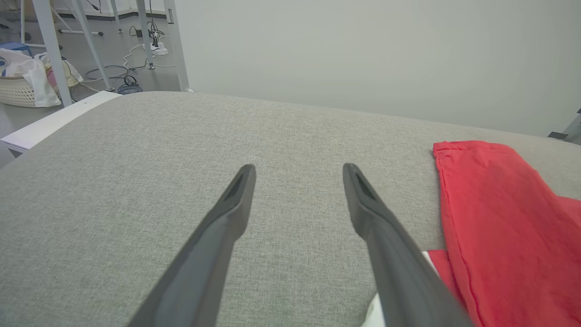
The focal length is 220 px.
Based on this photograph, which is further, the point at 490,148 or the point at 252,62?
the point at 252,62

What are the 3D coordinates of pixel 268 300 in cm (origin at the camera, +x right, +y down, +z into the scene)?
(-1.5, 10.7, 16.1)

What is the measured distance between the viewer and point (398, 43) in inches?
21.27

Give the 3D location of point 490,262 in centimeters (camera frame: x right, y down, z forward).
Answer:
(15.8, 8.4, 16.6)

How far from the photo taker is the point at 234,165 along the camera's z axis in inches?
10.20

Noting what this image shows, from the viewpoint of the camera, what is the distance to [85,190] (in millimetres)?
217

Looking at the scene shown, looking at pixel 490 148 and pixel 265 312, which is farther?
pixel 490 148

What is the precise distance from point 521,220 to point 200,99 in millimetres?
452

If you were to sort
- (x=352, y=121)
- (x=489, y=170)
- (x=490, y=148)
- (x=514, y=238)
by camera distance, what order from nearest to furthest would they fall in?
(x=514, y=238) → (x=489, y=170) → (x=490, y=148) → (x=352, y=121)

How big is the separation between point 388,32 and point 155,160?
0.566 metres

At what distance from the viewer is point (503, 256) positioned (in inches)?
6.53

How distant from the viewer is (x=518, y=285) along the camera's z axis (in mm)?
144

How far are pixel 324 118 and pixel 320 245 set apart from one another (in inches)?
9.12

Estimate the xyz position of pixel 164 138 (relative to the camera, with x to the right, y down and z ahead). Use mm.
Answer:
(-165, -23, 290)

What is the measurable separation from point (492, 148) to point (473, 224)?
14.1cm

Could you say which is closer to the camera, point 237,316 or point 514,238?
point 237,316

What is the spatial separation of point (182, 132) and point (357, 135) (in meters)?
0.253

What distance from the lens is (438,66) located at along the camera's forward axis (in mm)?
562

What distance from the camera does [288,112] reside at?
383 millimetres

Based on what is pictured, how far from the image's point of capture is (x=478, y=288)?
151 millimetres

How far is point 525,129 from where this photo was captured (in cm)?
64.2

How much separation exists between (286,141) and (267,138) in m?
0.027

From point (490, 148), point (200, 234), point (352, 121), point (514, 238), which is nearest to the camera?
point (200, 234)
